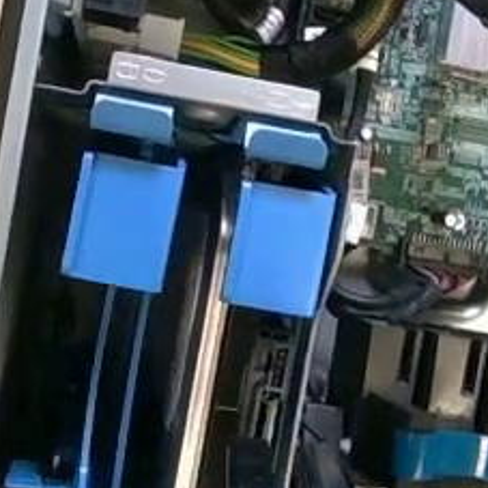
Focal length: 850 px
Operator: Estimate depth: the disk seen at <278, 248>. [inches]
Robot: ~6.9in
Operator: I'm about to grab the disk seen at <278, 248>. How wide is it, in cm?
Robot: ~2.1cm
